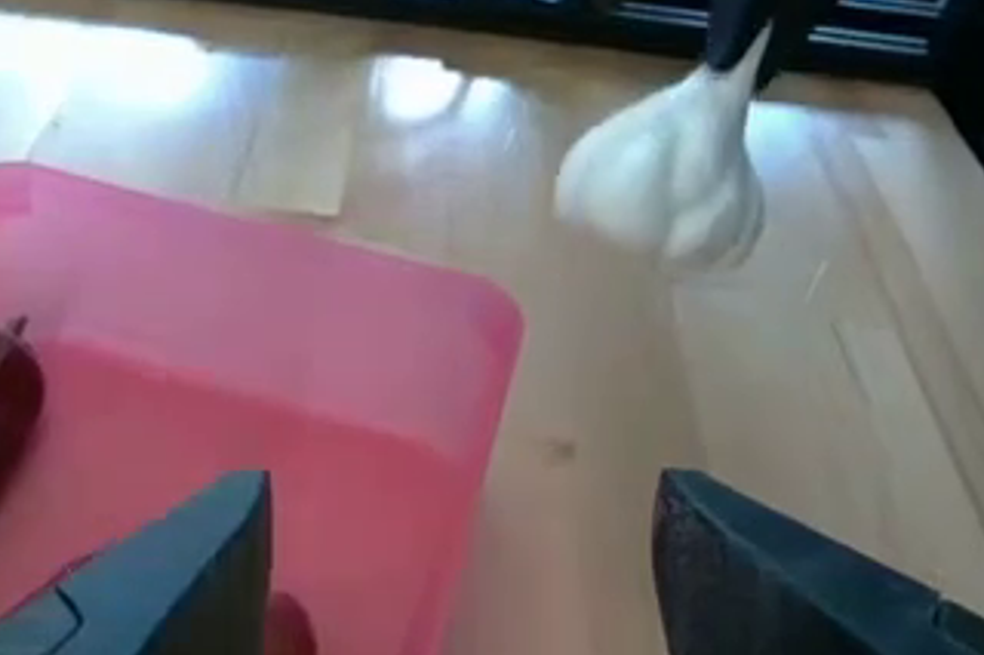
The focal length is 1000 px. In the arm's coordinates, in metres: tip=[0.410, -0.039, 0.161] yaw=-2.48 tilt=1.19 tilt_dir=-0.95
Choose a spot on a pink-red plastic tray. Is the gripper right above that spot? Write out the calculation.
Pink-red plastic tray: at (269, 398)
Spot straight below the gripper: below the image
Offset right in the image ≈ -0.031 m
Offset up in the image ≈ 0.177 m
Image right, in the arm's axes = (cos(yaw), sin(yaw)) = (cos(-2.48), sin(-2.48)) = (-0.789, -0.614)
Image up, in the arm's axes = (-sin(yaw), cos(yaw)) = (0.614, -0.789)
Move = offset right · image right + offset up · image up = -0.031 · (-0.789, -0.614) + 0.177 · (0.614, -0.789) = (0.133, -0.121) m
Target = tip + move = (0.410, -0.039) + (0.133, -0.121) = (0.543, -0.160) m
Length of the move = √(0.133² + (-0.121)²) = 0.180 m
Lined up (within 0.02 m)? 0.180 ≥ 0.02, so no
